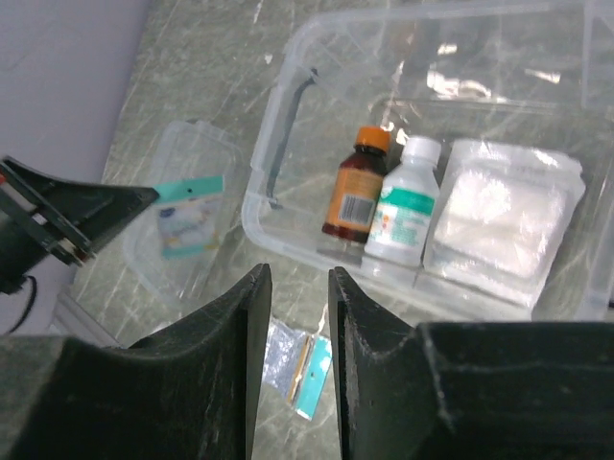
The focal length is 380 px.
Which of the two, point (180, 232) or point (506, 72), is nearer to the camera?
point (506, 72)

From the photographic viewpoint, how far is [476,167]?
29.4cm

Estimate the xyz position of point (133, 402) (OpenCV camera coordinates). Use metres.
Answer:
(-0.022, 0.022, 0.046)

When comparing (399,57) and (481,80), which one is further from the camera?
(481,80)

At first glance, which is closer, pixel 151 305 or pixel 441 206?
pixel 441 206

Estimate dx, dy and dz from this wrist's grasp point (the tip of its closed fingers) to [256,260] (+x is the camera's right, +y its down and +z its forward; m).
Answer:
(-0.061, 0.020, 0.273)

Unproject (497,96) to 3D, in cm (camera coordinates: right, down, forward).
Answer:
(14.8, -10.6, 30.1)

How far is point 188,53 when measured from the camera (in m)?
0.55

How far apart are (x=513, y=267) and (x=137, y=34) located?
69.8 centimetres

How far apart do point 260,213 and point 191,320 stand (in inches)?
7.10

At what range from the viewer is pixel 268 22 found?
1.527 feet

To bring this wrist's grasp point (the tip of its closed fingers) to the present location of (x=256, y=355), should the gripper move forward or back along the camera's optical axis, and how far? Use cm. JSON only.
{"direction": "back", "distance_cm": 3.6}

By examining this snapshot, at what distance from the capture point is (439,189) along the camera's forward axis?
31.6 cm

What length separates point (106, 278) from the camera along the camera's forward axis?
23.57 inches

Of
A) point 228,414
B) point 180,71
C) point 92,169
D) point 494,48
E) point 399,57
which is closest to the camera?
point 228,414

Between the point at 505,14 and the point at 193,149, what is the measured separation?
41.5cm

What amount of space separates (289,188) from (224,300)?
309mm

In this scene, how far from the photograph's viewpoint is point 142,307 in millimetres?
534

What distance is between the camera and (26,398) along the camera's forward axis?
1.20 inches

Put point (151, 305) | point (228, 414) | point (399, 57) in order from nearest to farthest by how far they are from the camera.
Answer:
point (228, 414) → point (399, 57) → point (151, 305)

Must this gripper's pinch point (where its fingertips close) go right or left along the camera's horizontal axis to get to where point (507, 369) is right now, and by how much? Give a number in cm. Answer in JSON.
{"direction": "right", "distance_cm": 1.9}

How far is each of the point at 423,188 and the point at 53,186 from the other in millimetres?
296

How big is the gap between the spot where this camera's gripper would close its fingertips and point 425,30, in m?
0.17

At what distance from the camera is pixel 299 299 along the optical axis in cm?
38.2

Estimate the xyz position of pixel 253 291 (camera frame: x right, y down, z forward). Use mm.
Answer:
(-18, 20, 115)

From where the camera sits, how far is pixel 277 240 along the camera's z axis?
253 mm

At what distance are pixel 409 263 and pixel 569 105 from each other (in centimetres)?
16.3
